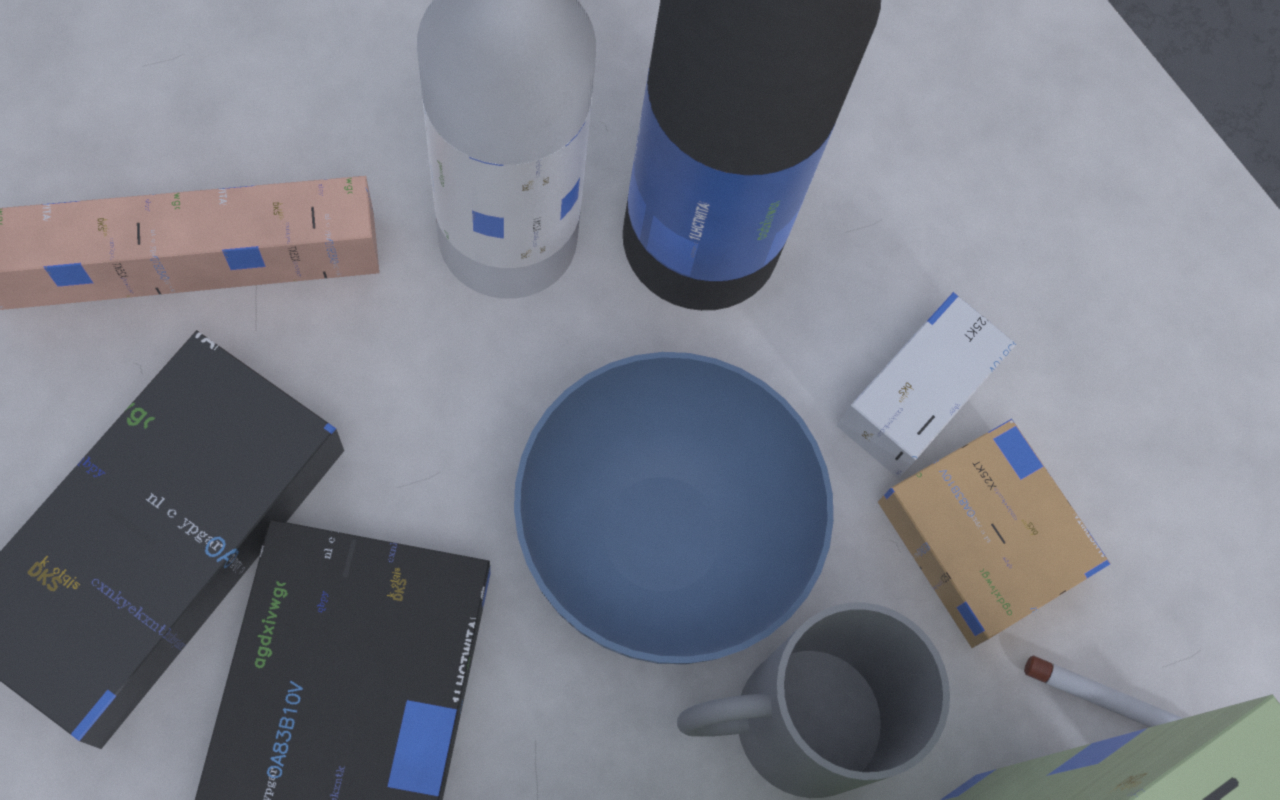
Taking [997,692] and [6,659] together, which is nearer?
[6,659]

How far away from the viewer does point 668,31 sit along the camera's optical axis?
22.88 inches

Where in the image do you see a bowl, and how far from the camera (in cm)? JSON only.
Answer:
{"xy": [673, 508], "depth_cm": 74.0}

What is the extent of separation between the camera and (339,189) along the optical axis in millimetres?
737

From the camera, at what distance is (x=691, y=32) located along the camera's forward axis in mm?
564

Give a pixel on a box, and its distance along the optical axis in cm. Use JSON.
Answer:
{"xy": [151, 536], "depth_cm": 67.8}

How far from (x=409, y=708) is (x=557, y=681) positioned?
78 mm

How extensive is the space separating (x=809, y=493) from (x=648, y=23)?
0.307 m

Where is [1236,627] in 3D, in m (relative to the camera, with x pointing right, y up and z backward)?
(0.310, -0.118, -0.749)

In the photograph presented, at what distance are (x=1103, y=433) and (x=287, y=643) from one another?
17.27 inches

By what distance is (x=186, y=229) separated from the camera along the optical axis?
0.723m

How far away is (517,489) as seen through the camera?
0.673 metres

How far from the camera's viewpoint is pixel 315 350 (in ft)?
2.481

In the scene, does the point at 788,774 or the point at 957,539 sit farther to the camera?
the point at 957,539

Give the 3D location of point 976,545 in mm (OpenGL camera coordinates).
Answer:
(168, -73, -721)

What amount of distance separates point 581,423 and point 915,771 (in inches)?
9.37

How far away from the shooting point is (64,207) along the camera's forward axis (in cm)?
72.1

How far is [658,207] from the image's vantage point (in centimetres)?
69.8

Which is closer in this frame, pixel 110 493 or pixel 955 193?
pixel 110 493
